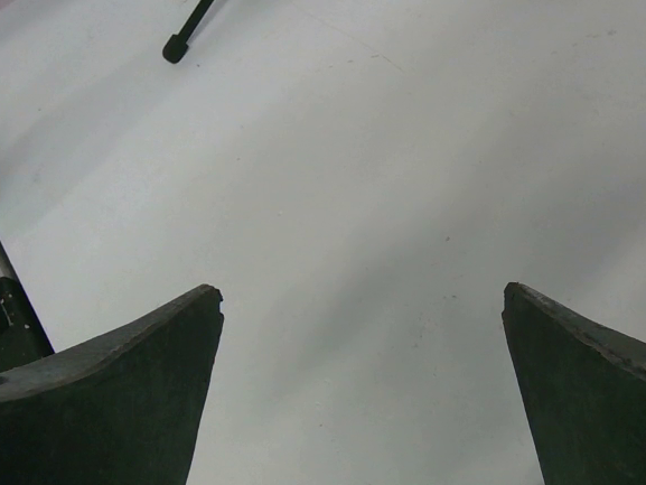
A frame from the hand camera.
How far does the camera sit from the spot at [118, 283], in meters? 0.341 meters, roughly.
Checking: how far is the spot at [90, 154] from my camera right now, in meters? The camera is 0.400 meters from the spot at [90, 154].
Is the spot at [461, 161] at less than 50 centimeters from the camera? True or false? true
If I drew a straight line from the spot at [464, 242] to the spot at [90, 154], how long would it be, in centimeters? Around 30.3 centimeters.
